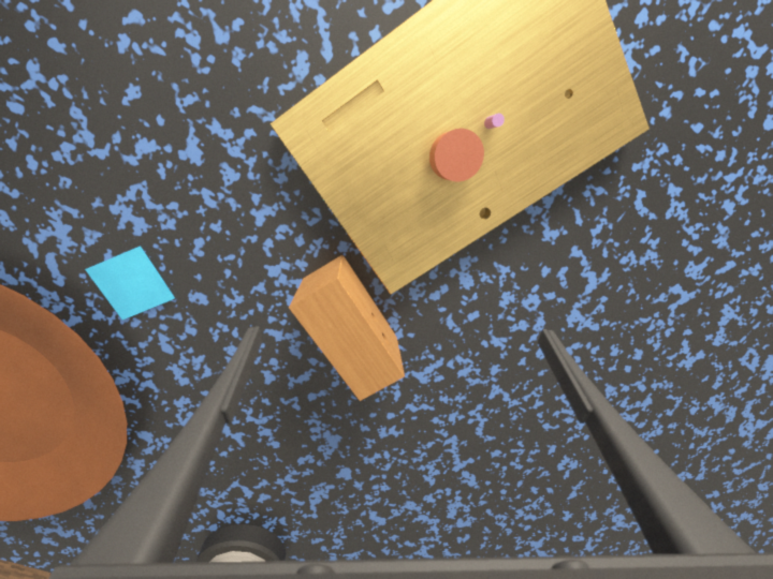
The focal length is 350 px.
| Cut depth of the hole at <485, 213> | 1.2 cm |
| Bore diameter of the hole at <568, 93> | 0.6 cm |
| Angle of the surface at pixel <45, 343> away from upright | 72 deg |
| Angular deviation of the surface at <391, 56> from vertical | 90 deg |
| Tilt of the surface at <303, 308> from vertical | 89 deg |
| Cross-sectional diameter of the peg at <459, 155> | 3.2 cm |
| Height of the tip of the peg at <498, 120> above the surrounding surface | 1.6 cm |
